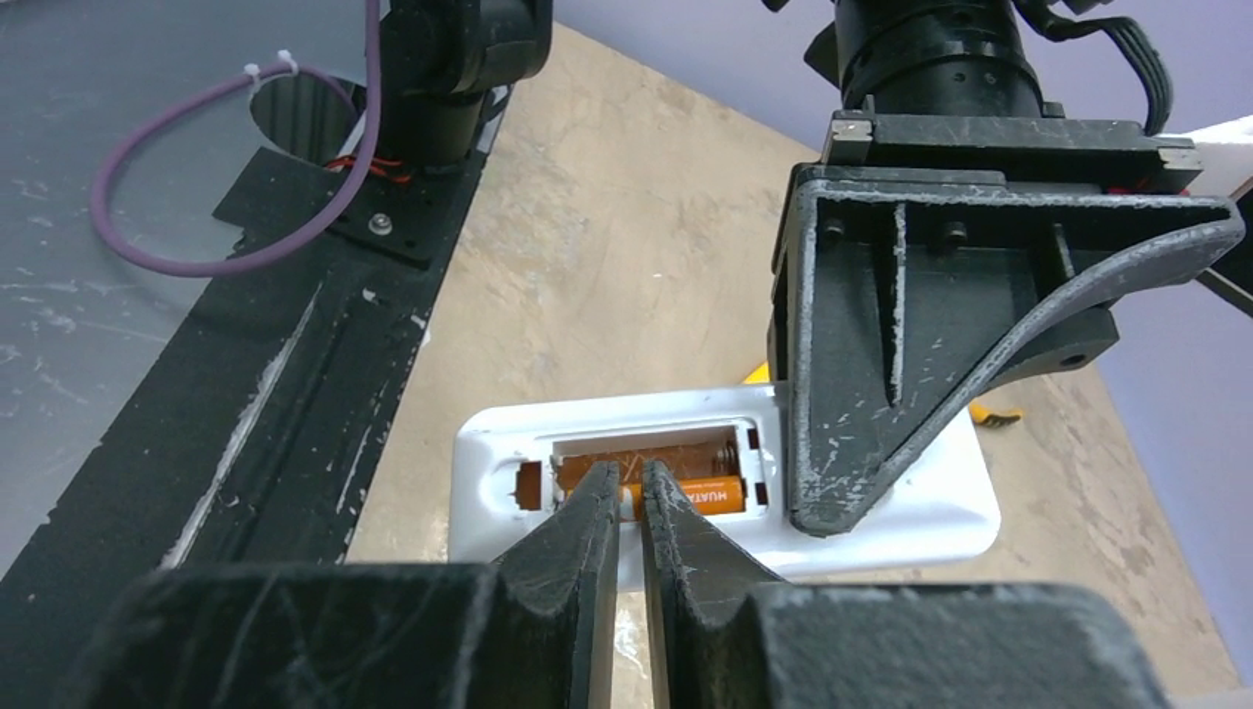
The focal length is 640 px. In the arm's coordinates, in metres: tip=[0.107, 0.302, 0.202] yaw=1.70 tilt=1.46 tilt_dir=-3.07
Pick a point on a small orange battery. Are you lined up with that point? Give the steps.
Small orange battery: at (715, 494)
Spot straight below the gripper: (461, 649)
Offset right in the image ~ 0.019 m
Offset up in the image ~ -0.002 m
Image right, in the arm's axes = (cos(yaw), sin(yaw)) = (cos(1.70), sin(1.70)) = (-0.129, 0.992)
Image up, in the arm's axes = (-sin(yaw), cos(yaw)) = (-0.992, -0.129)
Move = offset right * image right + offset up * image up = 0.019 * (-0.129, 0.992) + (-0.002) * (-0.992, -0.129) = (0.000, 0.019) m
Target = tip + move = (0.107, 0.302) + (0.000, 0.019) = (0.107, 0.321) m
Length of the move = sqrt(0.000**2 + 0.019**2) = 0.019 m
Lined up (within 0.02 m)? 0.019 < 0.02, so yes
